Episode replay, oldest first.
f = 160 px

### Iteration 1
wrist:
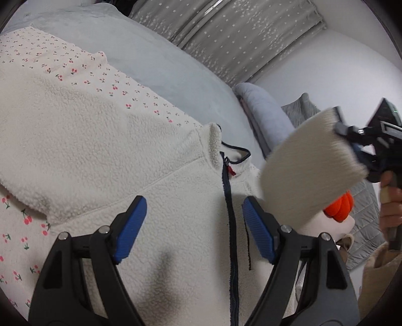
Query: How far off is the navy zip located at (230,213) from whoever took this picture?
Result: approx. 28 centimetres

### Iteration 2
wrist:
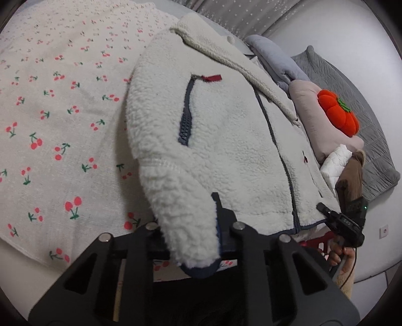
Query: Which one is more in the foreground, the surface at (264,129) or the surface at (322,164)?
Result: the surface at (264,129)
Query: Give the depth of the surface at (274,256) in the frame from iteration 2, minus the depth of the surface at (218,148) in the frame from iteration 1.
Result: -28 centimetres
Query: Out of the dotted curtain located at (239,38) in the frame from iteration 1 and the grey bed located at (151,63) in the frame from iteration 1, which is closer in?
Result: the grey bed

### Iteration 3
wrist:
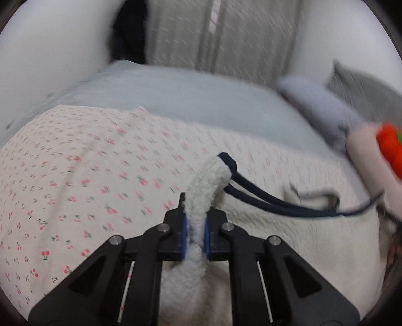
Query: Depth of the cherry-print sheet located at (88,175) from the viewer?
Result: approx. 21 centimetres

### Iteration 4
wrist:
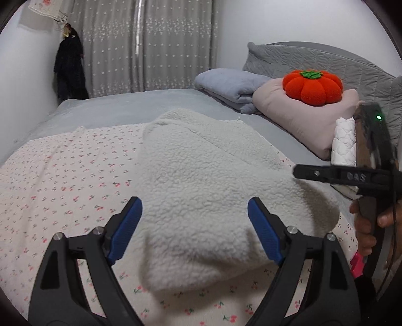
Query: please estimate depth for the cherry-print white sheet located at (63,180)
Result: approx. 28 centimetres
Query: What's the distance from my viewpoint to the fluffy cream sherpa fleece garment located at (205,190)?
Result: approx. 16 centimetres
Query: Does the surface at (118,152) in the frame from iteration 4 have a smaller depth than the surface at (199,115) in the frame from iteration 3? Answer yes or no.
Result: yes
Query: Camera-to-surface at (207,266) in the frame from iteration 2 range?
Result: approx. 6 centimetres
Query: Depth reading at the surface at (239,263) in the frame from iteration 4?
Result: approx. 11 centimetres
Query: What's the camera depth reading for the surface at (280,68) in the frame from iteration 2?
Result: approx. 73 centimetres
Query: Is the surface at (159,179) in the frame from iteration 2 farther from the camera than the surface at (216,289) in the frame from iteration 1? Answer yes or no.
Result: no
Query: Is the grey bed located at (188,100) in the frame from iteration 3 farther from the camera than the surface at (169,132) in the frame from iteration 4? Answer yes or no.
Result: yes
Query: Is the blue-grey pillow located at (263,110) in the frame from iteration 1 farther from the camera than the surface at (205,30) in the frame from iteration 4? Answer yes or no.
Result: no
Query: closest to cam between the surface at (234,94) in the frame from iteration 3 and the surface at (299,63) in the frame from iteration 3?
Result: the surface at (234,94) in the frame from iteration 3
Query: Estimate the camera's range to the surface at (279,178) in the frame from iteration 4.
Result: approx. 18 centimetres
